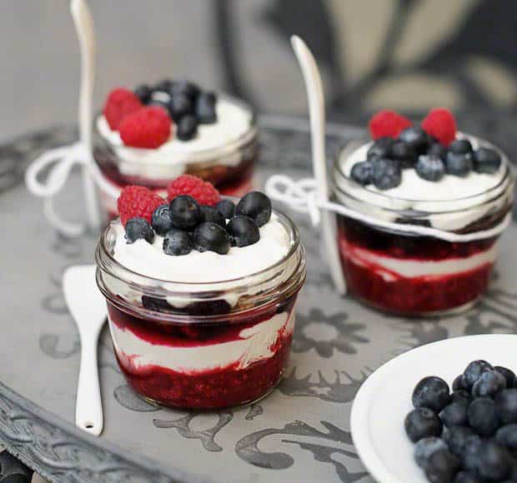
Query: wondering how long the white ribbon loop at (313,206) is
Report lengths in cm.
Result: 11.8
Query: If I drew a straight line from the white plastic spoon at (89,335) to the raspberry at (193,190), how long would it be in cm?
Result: 9.2
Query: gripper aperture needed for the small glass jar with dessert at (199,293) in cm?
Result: 8.6
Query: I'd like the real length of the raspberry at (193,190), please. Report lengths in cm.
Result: 2.3
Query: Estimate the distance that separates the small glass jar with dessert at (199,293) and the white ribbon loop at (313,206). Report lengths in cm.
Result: 11.9
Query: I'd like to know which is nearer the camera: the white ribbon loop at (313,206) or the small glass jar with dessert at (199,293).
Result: small glass jar with dessert
